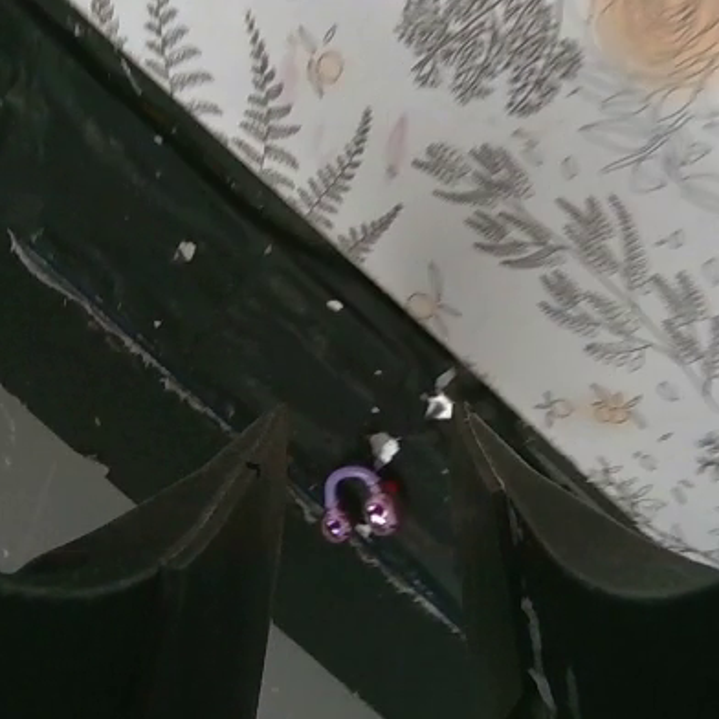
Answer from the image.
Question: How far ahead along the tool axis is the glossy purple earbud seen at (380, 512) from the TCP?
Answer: 2.9 centimetres

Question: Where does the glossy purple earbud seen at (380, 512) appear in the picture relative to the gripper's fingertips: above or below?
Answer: below

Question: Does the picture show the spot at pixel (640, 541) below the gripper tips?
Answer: yes

